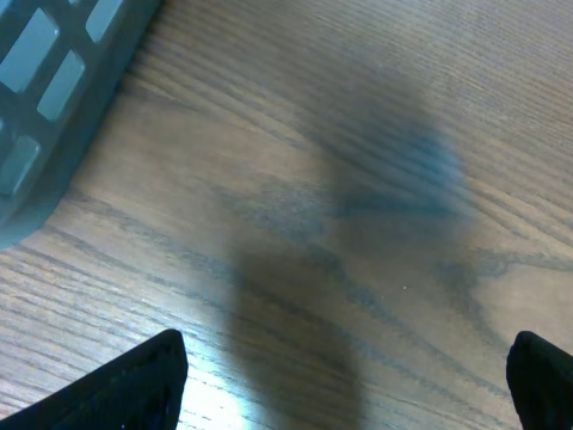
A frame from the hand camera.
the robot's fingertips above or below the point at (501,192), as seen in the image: Below.
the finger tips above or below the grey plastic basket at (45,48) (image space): Below.
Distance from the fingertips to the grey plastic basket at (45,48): 14 centimetres.
